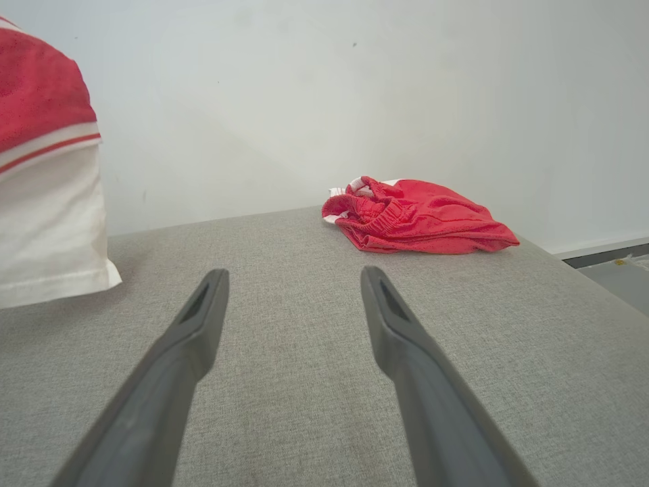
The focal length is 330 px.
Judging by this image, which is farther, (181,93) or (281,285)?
(181,93)

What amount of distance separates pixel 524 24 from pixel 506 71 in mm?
77

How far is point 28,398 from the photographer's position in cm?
18.9

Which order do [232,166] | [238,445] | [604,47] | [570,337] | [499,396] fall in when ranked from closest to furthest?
[238,445] < [499,396] < [570,337] < [232,166] < [604,47]

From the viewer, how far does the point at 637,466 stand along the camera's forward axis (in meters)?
0.16

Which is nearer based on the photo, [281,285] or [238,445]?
[238,445]

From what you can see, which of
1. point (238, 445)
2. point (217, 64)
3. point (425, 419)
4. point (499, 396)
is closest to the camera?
point (425, 419)

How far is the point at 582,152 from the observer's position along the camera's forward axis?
29.06 inches

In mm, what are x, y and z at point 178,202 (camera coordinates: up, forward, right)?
(74, 589, -262)

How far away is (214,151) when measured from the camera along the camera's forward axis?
570mm

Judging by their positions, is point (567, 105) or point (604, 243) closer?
point (567, 105)

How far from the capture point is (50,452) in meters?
0.16

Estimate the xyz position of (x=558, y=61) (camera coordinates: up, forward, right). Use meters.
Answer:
(0.340, 0.651, 0.438)

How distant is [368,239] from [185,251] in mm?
193

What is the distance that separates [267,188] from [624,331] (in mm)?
523

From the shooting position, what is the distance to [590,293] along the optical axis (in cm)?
29.3

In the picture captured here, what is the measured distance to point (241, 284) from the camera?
290 millimetres

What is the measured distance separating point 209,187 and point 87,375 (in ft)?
1.42

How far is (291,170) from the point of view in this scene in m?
0.61

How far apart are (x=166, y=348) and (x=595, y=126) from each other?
3.038ft

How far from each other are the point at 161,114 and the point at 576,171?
0.84 metres

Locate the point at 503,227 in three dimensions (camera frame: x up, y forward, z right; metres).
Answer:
(0.016, 0.344, 0.181)

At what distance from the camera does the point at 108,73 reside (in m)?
0.49
